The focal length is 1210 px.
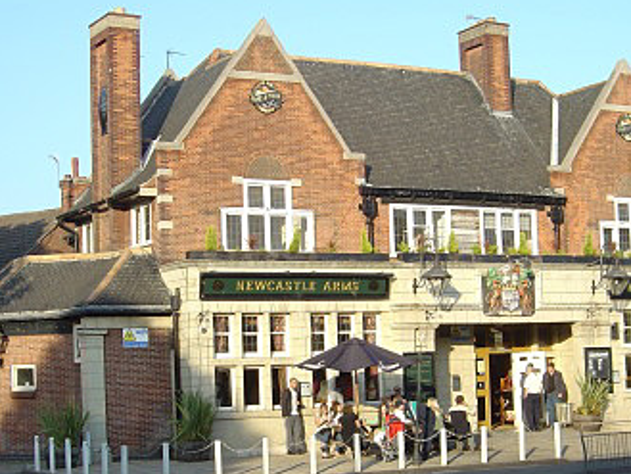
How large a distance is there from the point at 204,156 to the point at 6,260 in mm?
25261

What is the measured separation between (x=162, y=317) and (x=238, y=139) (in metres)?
5.21

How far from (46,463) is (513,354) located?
14626 millimetres

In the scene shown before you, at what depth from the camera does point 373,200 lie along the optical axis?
33773 millimetres

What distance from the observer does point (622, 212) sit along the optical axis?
127ft

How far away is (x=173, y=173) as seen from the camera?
102 feet

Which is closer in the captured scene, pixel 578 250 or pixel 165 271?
pixel 165 271

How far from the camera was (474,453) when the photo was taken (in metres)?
29.1

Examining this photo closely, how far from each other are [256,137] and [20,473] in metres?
10.6

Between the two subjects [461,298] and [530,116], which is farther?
[530,116]

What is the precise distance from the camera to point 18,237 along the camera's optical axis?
184 ft

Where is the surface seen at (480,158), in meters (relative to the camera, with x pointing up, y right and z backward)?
(2.36, 4.98, -37.01)

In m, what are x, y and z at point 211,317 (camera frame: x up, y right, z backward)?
(-2.01, -2.59, -30.30)

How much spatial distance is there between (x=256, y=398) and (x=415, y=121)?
11.0 meters

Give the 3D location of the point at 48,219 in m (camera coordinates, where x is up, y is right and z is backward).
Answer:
(0.81, -12.67, -57.80)

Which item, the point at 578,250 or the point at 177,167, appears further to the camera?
the point at 578,250

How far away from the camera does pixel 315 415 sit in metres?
30.7

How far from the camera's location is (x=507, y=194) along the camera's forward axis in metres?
35.8

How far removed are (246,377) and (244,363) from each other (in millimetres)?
507

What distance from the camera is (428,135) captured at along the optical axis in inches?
1458

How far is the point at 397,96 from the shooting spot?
38448mm
